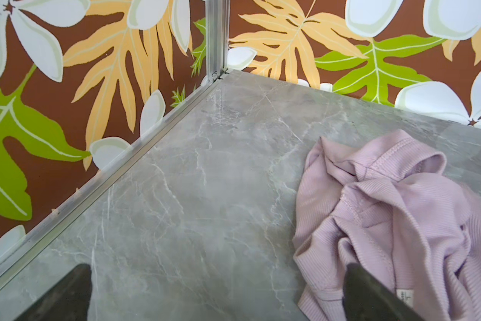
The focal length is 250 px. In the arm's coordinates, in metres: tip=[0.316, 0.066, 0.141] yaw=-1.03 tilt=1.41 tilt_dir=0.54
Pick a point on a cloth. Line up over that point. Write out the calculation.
Cloth: pixel (383, 215)
Spot straight below the gripper: below the picture
Error right in the picture ≈ 0.148 m
Error up in the picture ≈ 0.092 m
Picture right, in the arm's axes = (cos(yaw), sin(yaw)) = (cos(-1.03), sin(-1.03)) = (0.515, -0.857)
Picture up, in the arm's axes = (-sin(yaw), cos(yaw)) = (0.857, 0.515)
Move = error right * picture right + error up * picture up = 0.148 * (0.515, -0.857) + 0.092 * (0.857, 0.515) = (0.155, -0.079) m
Goal = tip + move = (0.316, 0.066) + (0.155, -0.079) = (0.471, -0.013) m
Distance to move = sqrt(0.155^2 + (-0.079)^2) = 0.174 m
Lined up already (within 0.02 m)? 0.174 >= 0.02, so no
